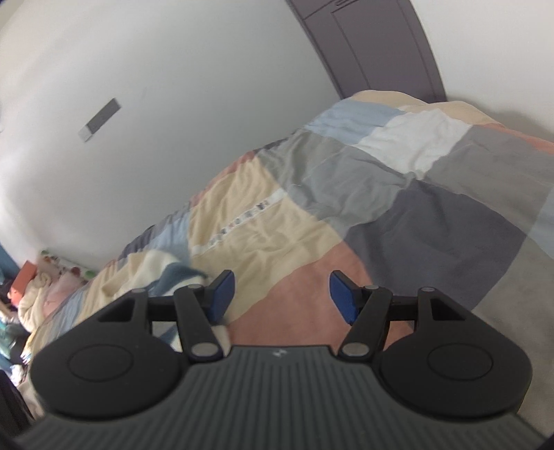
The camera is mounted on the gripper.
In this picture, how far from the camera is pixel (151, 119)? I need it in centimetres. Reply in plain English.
The camera is separated from pixel (151, 119) by 137.2 cm.
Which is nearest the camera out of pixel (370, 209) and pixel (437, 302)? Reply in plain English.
In the depth comparison of pixel (370, 209) and pixel (437, 302), the closer one is pixel (437, 302).
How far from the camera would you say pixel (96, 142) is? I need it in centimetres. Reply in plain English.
Pixel (96, 142) is at a depth of 131.2 cm.
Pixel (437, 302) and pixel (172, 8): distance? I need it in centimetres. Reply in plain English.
A string stretched from pixel (437, 302) to pixel (172, 8) would measure 179.4 cm.
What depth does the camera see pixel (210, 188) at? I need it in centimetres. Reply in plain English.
Pixel (210, 188) lies at roughly 68.2 cm from the camera.
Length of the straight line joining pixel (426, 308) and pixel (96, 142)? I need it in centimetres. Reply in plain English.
Taking depth into account, pixel (426, 308) and pixel (96, 142) are 182.5 cm apart.
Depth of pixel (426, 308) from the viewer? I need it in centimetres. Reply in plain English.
From where the picture was taken, pixel (426, 308) is about 7.2 cm away.
